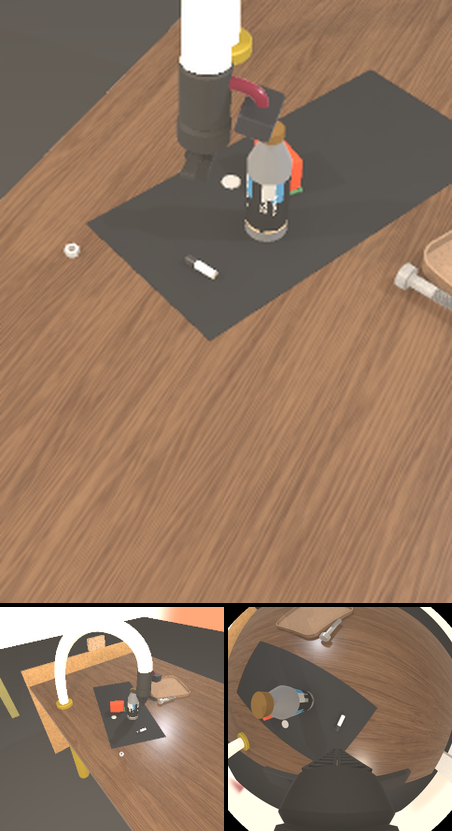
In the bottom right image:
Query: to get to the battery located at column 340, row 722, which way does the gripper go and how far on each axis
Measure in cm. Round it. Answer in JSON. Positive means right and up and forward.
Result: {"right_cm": 1, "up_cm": 0, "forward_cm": 13}
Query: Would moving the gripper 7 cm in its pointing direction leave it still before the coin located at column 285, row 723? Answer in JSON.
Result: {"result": true}
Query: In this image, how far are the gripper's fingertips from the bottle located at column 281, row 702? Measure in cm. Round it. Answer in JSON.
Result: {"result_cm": 9}
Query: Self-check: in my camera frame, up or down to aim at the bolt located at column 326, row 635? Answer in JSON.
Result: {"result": "up"}
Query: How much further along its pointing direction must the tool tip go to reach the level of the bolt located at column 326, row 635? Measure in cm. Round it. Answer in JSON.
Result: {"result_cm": 11}
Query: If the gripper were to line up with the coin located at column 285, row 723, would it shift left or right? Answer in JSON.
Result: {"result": "left"}
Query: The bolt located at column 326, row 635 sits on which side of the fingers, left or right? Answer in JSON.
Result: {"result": "left"}
